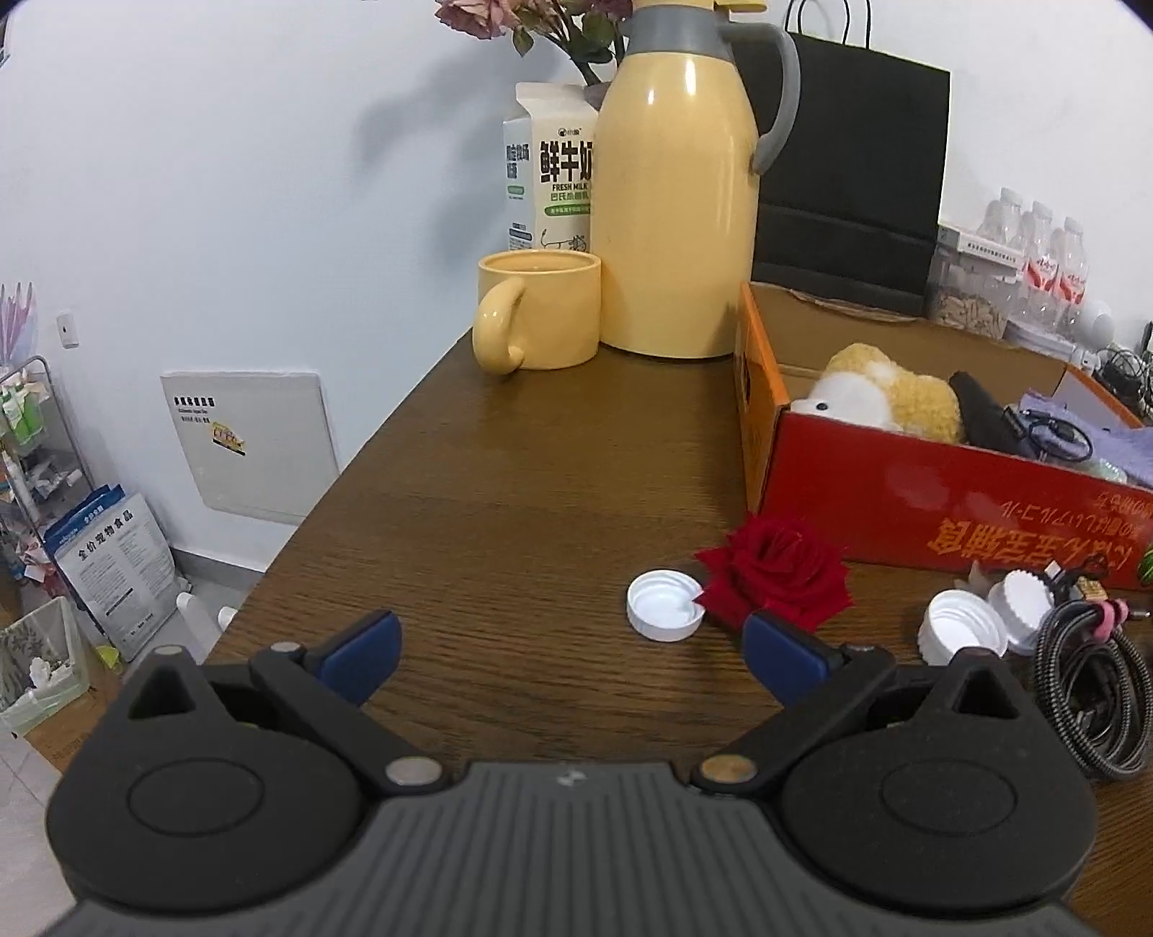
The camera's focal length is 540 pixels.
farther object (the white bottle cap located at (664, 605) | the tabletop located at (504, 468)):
tabletop
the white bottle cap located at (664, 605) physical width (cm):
2.9
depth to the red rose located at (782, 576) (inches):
7.0
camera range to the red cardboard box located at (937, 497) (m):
0.195
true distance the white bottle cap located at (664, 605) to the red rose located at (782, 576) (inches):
1.8
